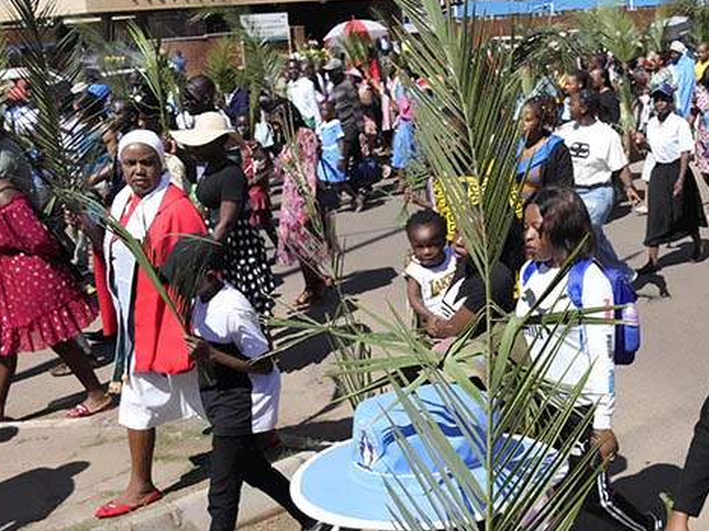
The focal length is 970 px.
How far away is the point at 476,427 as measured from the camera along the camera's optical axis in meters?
1.73

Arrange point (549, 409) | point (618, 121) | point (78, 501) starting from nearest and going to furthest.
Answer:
point (549, 409)
point (78, 501)
point (618, 121)

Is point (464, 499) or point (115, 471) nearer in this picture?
point (464, 499)

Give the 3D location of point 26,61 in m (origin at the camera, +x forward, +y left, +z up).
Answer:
(5.87, 1.83, 1.16)

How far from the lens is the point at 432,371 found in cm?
166

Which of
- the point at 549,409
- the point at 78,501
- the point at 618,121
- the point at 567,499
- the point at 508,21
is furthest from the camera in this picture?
the point at 618,121

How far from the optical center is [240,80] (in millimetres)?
11742

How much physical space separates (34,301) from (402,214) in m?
3.07

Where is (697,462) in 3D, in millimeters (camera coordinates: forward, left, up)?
(2921, -1070, -617)

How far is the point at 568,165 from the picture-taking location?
21.1 feet

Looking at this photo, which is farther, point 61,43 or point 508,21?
point 61,43

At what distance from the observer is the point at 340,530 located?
489cm

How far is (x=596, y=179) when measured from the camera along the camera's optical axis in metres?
7.67

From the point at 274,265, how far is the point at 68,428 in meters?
4.75

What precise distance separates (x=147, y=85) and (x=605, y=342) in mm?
6058

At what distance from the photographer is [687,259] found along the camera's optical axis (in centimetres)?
952

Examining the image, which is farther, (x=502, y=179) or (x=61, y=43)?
(x=61, y=43)

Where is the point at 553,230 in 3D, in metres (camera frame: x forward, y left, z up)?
(3.82, -0.80, 0.14)

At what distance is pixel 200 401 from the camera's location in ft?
16.8

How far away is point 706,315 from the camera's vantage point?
25.4ft

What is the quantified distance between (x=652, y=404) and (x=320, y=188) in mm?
5573

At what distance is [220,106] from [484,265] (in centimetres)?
978

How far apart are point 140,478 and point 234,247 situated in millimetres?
1859
